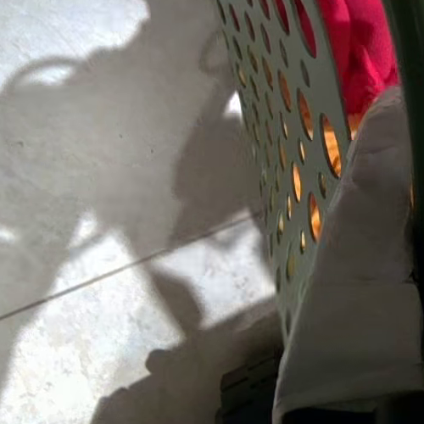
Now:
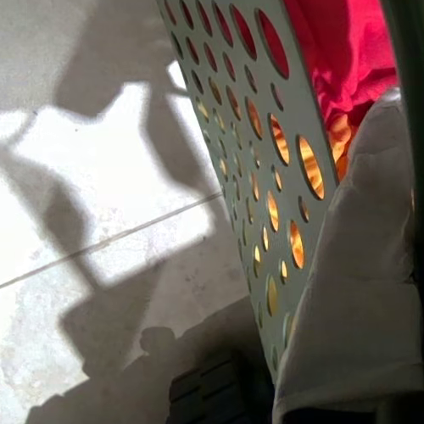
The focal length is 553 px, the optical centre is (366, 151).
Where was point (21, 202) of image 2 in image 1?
[104, 211]
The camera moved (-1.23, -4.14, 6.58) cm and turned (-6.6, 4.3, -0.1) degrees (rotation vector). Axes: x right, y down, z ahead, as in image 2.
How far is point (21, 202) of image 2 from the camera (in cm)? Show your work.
In image 1: (104, 211)
Lens distortion: small
Corrected for the turn = (104, 211) rotated by (6.6, -4.3, 0.1) degrees = (53, 148)
Shift in y = 148 - 202 = -54 px
Pixels from centre = 148 - 151 = -3 px
Depth = (focal length · move down - pixels from centre · move ahead) / shift = (553 · (-4.14) - (-3) · 6.58) / (-54) = (-2289.42 - (-19.74)) / (-54) = -2269.68 / (-54) = 42.0 cm
